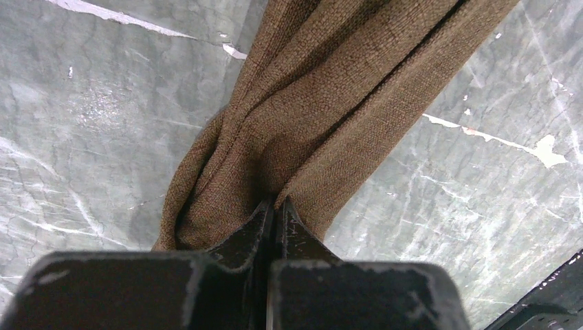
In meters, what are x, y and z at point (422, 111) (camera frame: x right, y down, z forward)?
(0.061, -0.026, 0.137)

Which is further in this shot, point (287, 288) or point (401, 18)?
point (401, 18)

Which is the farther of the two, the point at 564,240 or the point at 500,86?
the point at 564,240

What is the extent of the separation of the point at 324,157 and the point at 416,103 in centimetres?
4.8

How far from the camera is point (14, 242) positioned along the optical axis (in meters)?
0.148

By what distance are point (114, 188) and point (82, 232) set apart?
0.116 ft

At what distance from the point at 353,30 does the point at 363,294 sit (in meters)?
0.104

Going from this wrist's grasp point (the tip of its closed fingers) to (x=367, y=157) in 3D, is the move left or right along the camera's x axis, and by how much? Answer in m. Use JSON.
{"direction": "right", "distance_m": 0.044}

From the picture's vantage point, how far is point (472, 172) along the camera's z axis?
0.575ft

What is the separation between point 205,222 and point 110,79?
75mm

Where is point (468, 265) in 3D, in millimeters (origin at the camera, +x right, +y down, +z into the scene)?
(140, 77, 231)

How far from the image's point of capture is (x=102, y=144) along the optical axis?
0.419 ft

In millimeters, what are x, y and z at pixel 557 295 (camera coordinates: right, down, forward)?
(260, 125, 286)

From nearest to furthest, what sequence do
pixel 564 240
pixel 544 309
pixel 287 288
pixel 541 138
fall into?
1. pixel 287 288
2. pixel 541 138
3. pixel 564 240
4. pixel 544 309

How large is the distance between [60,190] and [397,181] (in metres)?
0.171

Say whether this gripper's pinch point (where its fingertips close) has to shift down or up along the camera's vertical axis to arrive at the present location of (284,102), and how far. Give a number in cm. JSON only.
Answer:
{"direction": "up", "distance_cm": 4.3}

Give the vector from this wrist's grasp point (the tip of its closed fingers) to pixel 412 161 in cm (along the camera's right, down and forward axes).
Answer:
(7.3, -2.0, 1.4)

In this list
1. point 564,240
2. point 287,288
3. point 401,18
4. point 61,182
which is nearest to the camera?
point 287,288

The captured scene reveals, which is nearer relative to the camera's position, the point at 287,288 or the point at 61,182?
the point at 287,288

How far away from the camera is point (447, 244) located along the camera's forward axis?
0.693 feet

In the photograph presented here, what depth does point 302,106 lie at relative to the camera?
0.395 ft

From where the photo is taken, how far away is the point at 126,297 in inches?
1.23

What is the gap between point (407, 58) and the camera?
0.382 ft

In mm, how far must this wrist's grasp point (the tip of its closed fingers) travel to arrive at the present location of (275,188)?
8

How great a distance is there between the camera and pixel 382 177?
166 mm

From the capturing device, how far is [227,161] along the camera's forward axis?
132 mm

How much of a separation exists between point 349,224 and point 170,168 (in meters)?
0.108
